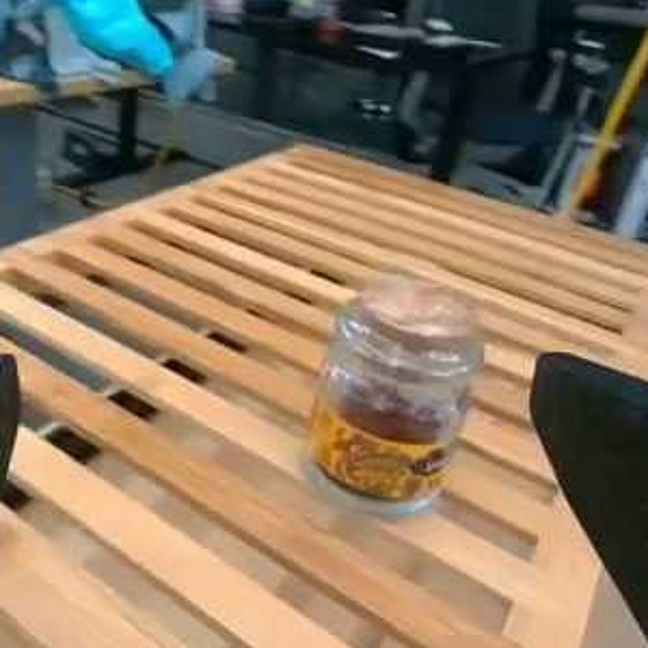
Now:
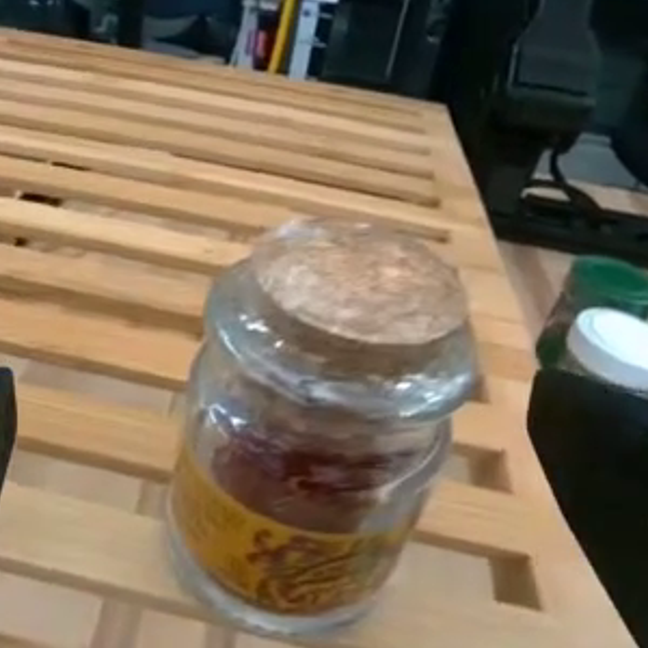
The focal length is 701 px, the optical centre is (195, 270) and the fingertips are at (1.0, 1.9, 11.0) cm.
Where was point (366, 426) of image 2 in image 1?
[413, 379]
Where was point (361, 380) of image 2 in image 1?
[410, 354]
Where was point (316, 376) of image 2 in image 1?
[390, 351]
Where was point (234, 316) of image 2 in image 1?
[354, 319]
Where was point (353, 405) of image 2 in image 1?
[405, 366]
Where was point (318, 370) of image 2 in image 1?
[393, 349]
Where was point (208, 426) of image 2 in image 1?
[331, 379]
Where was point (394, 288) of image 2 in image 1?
[433, 313]
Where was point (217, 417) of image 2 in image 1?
[336, 374]
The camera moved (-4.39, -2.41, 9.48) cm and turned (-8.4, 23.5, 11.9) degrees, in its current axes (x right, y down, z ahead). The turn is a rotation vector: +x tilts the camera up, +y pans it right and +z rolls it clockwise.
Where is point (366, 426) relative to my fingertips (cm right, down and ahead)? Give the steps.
Match in image 1: (413, 379)
Lens distortion: small
With the camera's turn undone = (413, 379) rotated by (8.4, -23.5, -11.9) degrees = (126, 257)
Parallax in x = 126 - 366 = -240 px
Pixels from centre = 126 - 195 = -69 px
Depth = (focal length * move right - pixels from centre * move ahead) / parallax = (701 * (-4.39) - (-69) * 9.48) / (-240) = (-3077.39 - (-654.12)) / (-240) = -2423.27 / (-240) = 10.1 cm
Right of the camera = (x - centre x) * depth / focal length = (366 - 195) * 10.1 / 701 = 2.5 cm
Down from the camera = (y - centre y) * depth / focal length = (426 - 270) * 10.1 / 701 = 2.2 cm
From the fingertips = (right, down, depth) - fingertips = (2.5, 2.2, 10.1) - (1.0, 1.9, 11.0) = (1.5, 0.3, -0.9) cm
Is that point where the fingertips would close? yes
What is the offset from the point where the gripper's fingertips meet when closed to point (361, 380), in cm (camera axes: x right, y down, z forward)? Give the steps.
Match in image 1: (410, 354)
Lens distortion: small
With the camera's turn undone = (410, 354) rotated by (8.4, -23.5, -11.9) degrees = (119, 234)
Parallax in x = 119 - 361 = -242 px
Pixels from centre = 119 - 195 = -76 px
Depth = (focal length * move right - pixels from centre * move ahead) / parallax = (701 * (-4.39) - (-76) * 9.48) / (-242) = (-3077.39 - (-720.48)) / (-242) = -2356.91 / (-242) = 9.7 cm
Right of the camera = (x - centre x) * depth / focal length = (361 - 195) * 9.7 / 701 = 2.3 cm
Down from the camera = (y - centre y) * depth / focal length = (380 - 270) * 9.7 / 701 = 1.5 cm
From the fingertips = (right, down, depth) - fingertips = (2.3, 1.5, 9.7) - (1.0, 1.9, 11.0) = (1.3, -0.4, -1.3) cm
Is that point where the fingertips would close? yes
